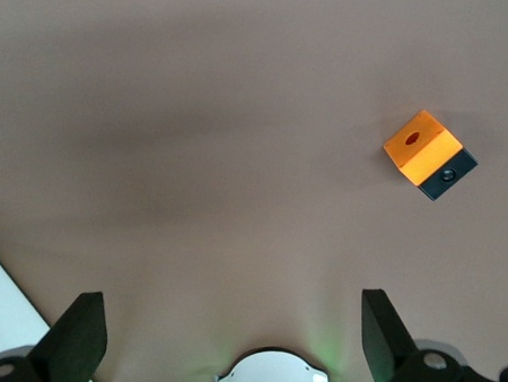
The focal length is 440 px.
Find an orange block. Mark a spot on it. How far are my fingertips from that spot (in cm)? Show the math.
Where the fingertips would meet: at (233, 296), depth: about 16.4 cm
Orange block: at (423, 144), depth: about 51.3 cm
Ahead = object depth - fingertip depth = 51.3 - 16.4 = 34.9 cm
Right of the fingertips: about 20.1 cm
Down from the fingertips: about -5.2 cm
Straight-line distance = sqrt(ahead^2 + right^2 + down^2) = sqrt(34.9^2 + 20.1^2 + (-5.2)^2) = 40.6 cm
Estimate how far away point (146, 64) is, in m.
0.540
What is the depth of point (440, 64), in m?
0.546
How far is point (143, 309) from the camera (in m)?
0.687
